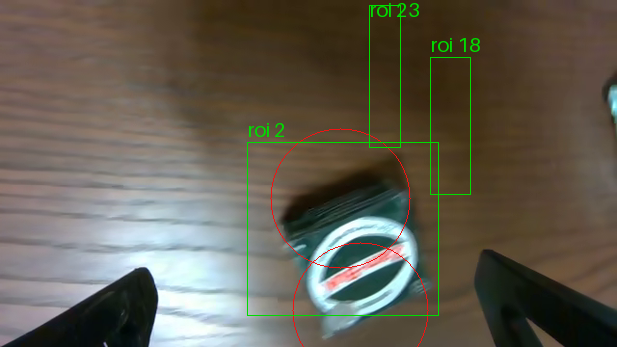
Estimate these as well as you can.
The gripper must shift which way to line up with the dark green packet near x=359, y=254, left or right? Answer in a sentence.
Pretty sure it's right.
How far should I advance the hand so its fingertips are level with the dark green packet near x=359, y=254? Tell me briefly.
Approx. 5.1 cm.
